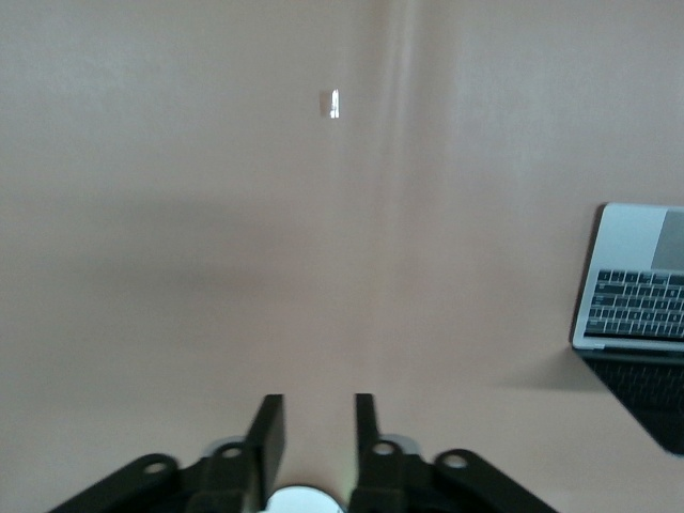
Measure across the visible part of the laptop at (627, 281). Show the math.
Actual size ~ 25.9 cm
Endpoints: (627, 204), (627, 409)
Size in the image = 409 - 204 = 205 px
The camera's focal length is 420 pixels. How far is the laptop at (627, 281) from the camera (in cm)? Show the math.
Distance = focal length * actual size / size in the image = 420 * 25.9 / 205 = 53.1 cm
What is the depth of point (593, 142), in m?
0.524
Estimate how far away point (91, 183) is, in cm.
55.5
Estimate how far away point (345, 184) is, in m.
0.547
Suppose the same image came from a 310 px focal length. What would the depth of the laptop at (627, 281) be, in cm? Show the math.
Distance = focal length * actual size / size in the image = 310 * 25.9 / 205 = 39.2 cm
